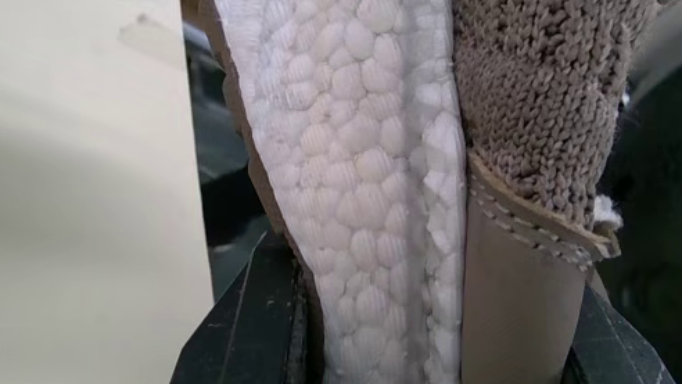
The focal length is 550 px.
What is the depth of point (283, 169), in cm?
6.6
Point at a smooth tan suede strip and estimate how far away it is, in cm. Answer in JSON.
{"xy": [513, 350], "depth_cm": 5.8}
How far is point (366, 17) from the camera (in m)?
0.063
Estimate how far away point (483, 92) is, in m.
0.060
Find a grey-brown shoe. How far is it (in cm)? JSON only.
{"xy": [458, 210], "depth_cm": 5.9}
